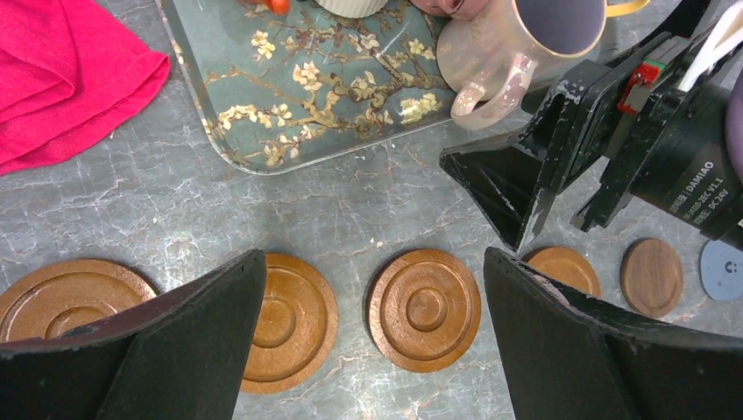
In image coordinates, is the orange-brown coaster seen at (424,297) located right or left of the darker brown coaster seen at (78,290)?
Right
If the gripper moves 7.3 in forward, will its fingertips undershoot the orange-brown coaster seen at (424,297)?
No
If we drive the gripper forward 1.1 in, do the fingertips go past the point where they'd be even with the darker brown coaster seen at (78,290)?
No
